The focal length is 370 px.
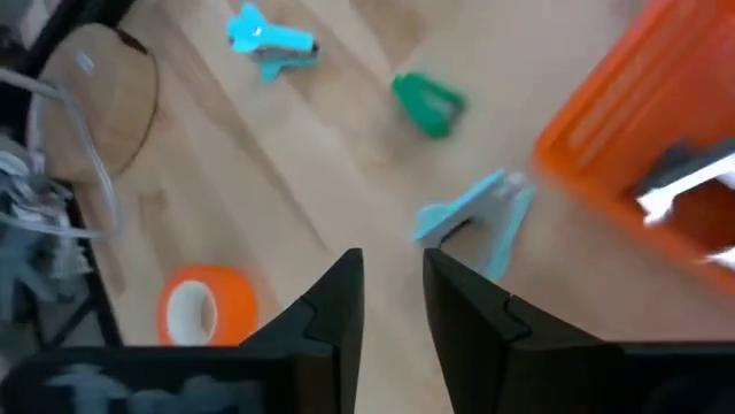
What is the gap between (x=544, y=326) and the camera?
64 mm

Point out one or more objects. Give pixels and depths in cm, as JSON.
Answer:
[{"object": "orange roll", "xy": [202, 305], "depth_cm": 24.2}, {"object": "light blue staple remover", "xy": [482, 219], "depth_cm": 17.8}]

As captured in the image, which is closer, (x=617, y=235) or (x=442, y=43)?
(x=617, y=235)

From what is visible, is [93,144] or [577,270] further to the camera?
[93,144]

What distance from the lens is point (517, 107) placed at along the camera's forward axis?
184mm

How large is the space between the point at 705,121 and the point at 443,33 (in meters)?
0.127

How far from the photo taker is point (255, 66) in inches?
10.63

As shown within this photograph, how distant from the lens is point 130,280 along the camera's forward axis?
29.5cm

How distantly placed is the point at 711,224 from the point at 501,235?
7.7 cm

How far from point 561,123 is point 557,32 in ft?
0.292

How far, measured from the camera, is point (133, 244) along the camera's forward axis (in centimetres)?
29.9

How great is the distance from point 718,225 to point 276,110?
0.237 m

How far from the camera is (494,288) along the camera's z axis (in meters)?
0.080

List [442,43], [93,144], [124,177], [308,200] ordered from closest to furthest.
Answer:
1. [442,43]
2. [308,200]
3. [93,144]
4. [124,177]

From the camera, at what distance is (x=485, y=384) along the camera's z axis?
69 millimetres

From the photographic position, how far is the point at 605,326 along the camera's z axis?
15.5 centimetres

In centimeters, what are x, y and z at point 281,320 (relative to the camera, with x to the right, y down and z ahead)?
(-1.5, 2.0, 6.6)

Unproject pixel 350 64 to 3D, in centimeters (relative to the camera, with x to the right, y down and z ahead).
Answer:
(-0.8, -8.8, 23.3)
